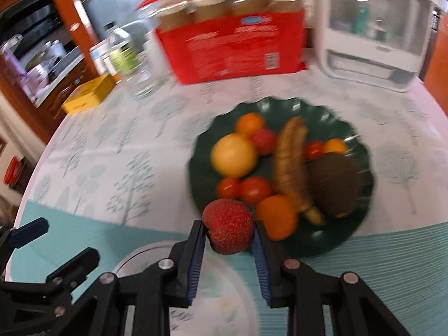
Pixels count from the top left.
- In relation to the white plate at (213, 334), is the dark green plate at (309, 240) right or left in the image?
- right
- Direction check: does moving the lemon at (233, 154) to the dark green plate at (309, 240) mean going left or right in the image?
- right
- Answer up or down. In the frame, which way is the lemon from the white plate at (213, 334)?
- up
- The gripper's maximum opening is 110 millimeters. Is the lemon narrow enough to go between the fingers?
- yep
